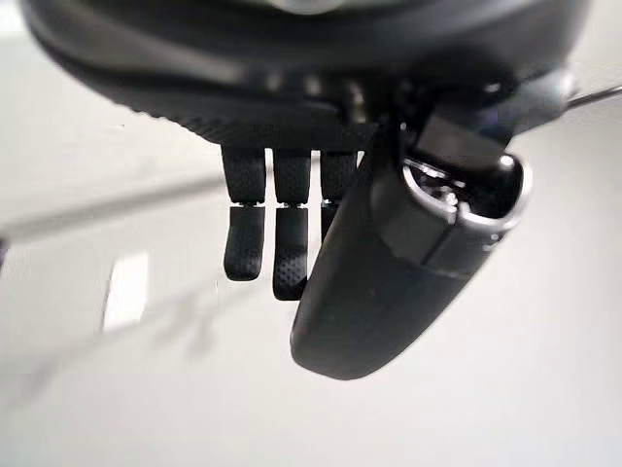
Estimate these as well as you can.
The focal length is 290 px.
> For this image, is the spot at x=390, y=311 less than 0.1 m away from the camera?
yep
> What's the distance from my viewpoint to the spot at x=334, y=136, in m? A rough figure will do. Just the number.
0.07
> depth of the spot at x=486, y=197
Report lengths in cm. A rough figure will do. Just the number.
6
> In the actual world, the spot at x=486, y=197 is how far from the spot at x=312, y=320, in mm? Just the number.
55
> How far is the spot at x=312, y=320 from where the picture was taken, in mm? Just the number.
87
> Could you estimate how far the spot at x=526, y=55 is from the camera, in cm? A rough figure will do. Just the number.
5
